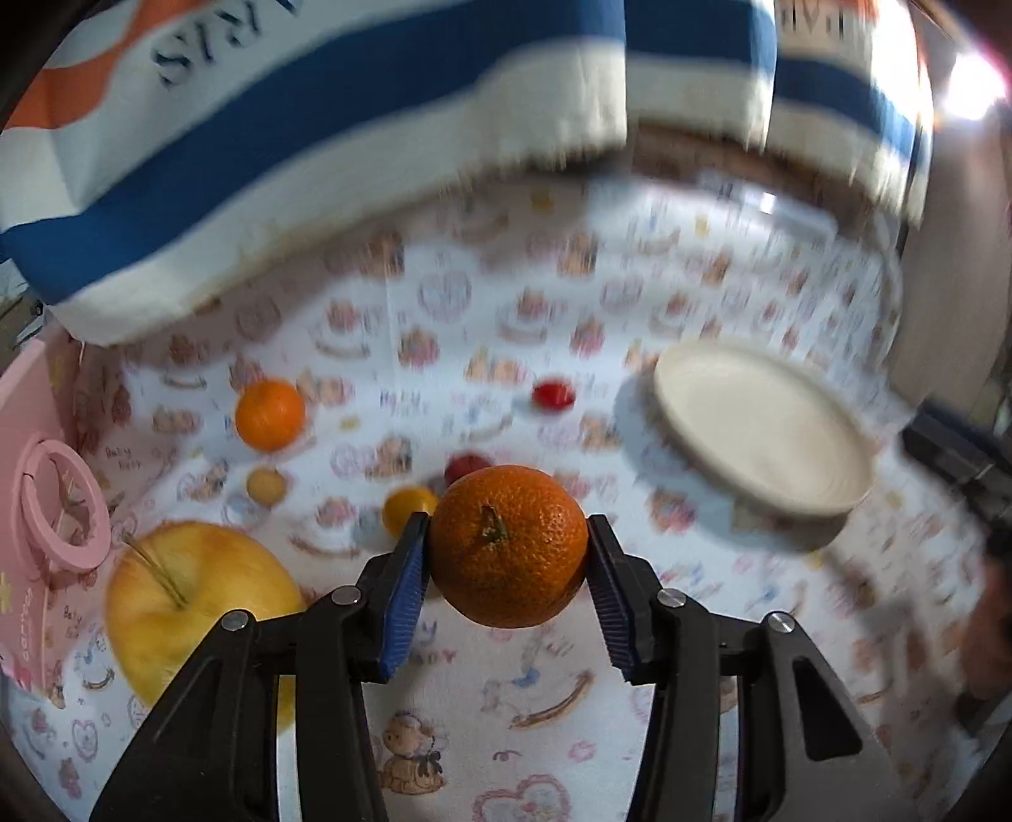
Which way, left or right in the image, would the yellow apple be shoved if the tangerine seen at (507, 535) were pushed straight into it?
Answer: left
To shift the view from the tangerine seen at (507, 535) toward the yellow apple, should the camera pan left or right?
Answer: left
